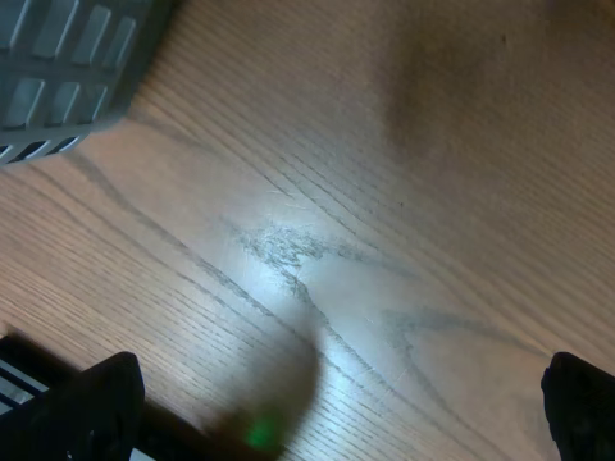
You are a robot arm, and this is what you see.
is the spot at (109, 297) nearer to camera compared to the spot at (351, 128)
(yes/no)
No
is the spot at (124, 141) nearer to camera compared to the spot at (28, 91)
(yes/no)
No
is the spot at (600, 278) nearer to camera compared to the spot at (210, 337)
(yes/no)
Yes
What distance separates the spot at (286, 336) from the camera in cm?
28.2
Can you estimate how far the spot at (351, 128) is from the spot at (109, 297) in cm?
20.2
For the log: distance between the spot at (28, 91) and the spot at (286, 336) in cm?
19.3
